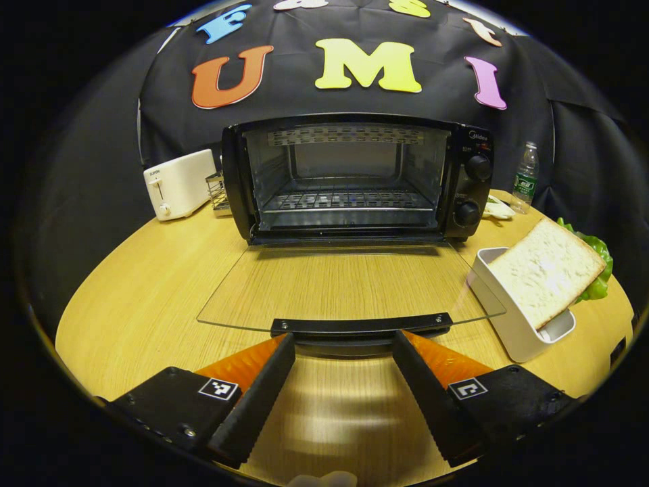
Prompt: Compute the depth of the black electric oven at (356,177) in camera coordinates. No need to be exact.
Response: Roughly 43 centimetres.

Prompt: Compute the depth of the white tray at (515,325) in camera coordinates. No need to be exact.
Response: Roughly 12 centimetres.

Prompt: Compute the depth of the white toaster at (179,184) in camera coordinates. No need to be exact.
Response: Roughly 37 centimetres.

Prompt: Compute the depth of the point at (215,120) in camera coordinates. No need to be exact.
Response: Roughly 50 centimetres.

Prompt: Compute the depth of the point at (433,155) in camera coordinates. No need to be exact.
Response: Roughly 24 centimetres.

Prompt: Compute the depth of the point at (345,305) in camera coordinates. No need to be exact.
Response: Roughly 20 centimetres.

